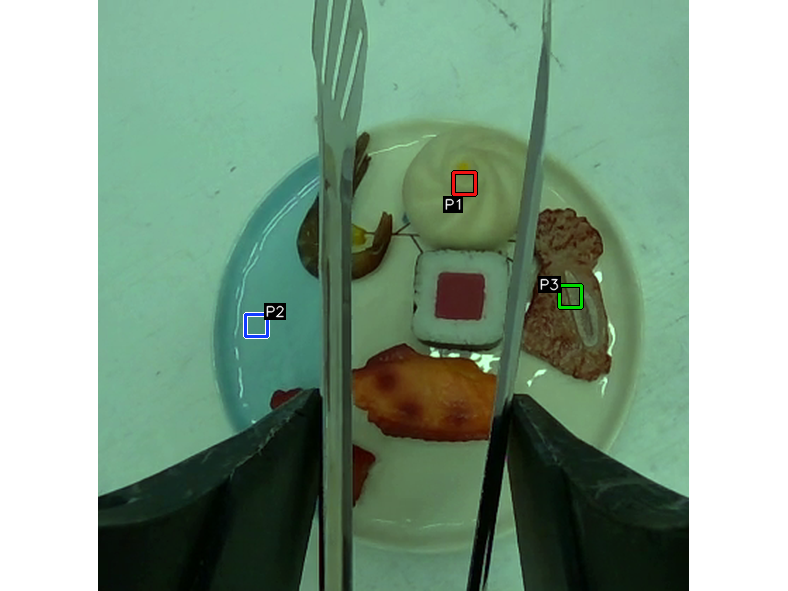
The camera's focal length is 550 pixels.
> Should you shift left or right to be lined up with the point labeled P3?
Right
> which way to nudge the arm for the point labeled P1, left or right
Right
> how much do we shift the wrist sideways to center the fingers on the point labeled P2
Left 8.6cm
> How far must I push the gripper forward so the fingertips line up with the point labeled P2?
About 10.3cm
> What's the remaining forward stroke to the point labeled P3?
About 9.4cm
